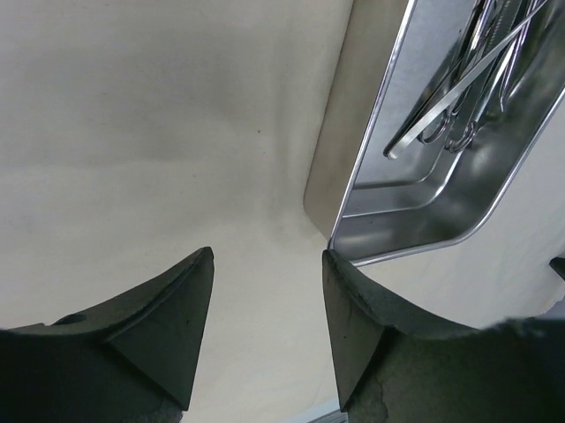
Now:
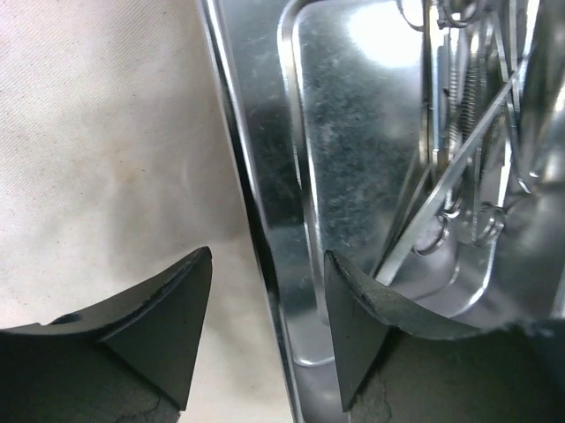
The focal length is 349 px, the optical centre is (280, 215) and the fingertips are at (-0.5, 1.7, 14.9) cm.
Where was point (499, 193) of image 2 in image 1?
[480, 110]
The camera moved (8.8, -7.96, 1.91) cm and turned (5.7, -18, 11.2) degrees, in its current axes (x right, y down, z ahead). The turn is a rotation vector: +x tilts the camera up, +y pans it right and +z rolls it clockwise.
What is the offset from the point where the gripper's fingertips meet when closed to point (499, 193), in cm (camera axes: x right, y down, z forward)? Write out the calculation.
Match in image 1: (480, 110)
Lens distortion: small
Corrected for the turn = (480, 110) rotated by (-5.7, 18, -11.2) degrees = (622, 67)
Shift in y = 67 - 193 = -126 px
Pixels from centre = 67 - 215 = -148 px
Depth = (focal length × move down - pixels from centre × move ahead) / shift = (349 × (-7.96) - (-148) × 1.91) / (-126) = (-2778.04 - (-282.68)) / (-126) = -2495.36 / (-126) = 19.8 cm
Right of the camera ≈ 12.6 cm
Down from the camera ≈ -1.3 cm
From the fingertips = (right, down, depth) - fingertips = (12.6, -1.3, 19.8) - (-0.5, 1.7, 14.9) = (13.1, -3.0, 4.9) cm
Between the fingers? no
